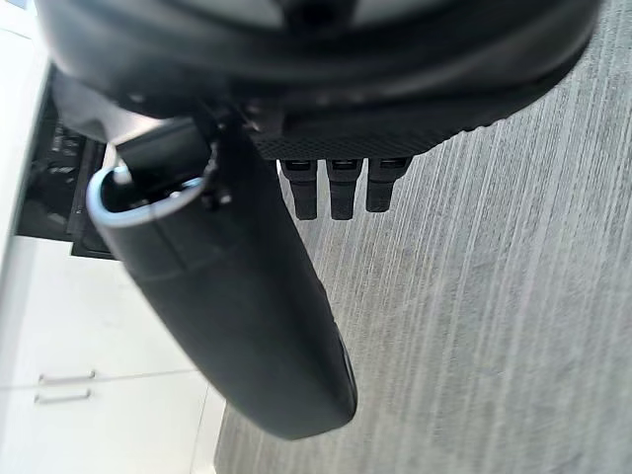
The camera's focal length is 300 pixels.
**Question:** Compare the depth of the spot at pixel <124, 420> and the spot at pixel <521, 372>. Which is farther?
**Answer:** The spot at pixel <124, 420>.

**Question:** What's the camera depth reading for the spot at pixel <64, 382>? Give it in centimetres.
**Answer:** 85.5 cm.

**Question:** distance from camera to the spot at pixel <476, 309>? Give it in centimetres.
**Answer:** 58.3 cm.

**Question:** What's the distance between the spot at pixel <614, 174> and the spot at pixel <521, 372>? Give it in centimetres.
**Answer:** 35.4 cm.

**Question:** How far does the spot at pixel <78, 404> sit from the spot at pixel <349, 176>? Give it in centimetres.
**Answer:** 115.5 cm.

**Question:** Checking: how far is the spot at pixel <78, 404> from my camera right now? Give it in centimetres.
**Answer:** 88.1 cm.

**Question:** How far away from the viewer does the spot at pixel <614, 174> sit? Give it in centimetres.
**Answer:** 46.1 cm.

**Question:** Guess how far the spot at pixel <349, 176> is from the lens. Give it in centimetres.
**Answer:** 14.5 cm.

